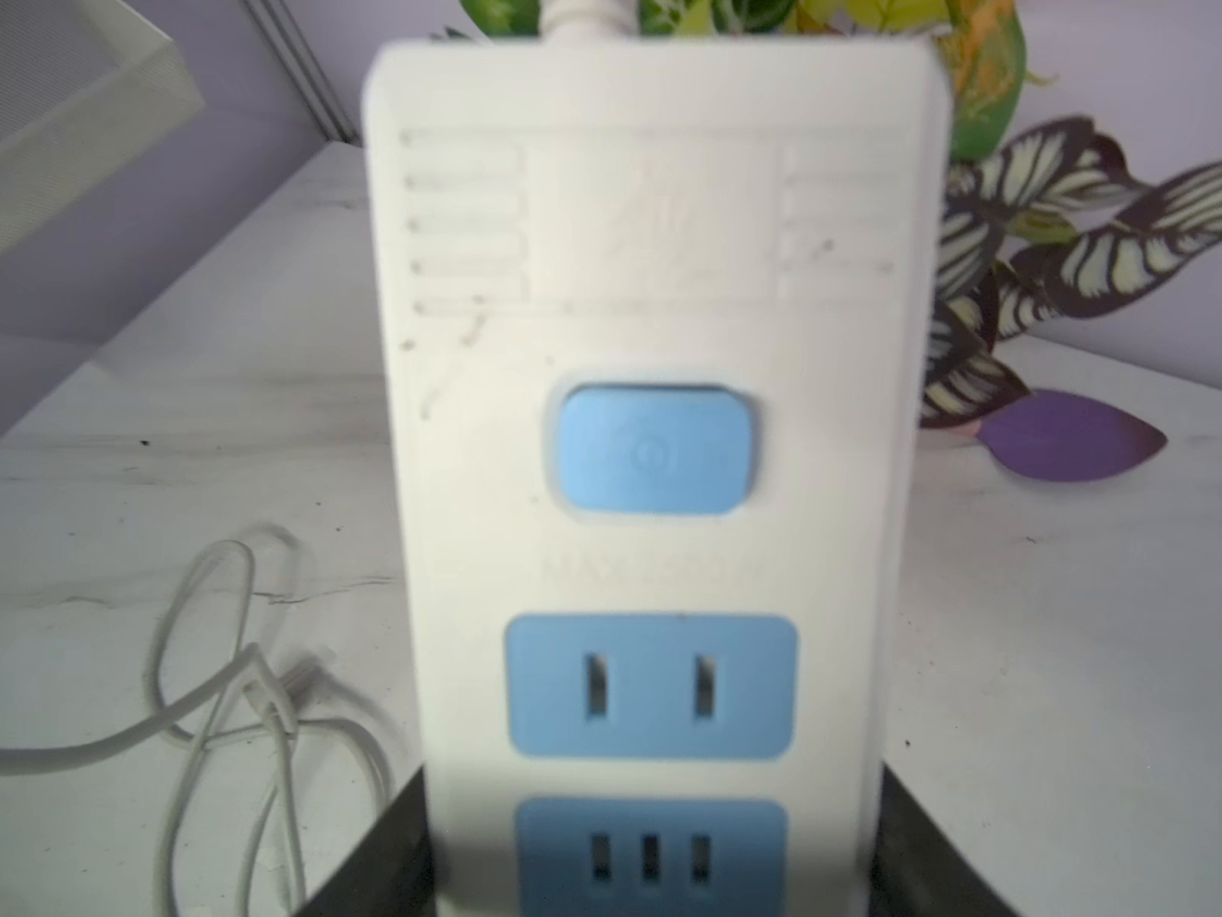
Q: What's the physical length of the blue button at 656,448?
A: Around 0.021 m.
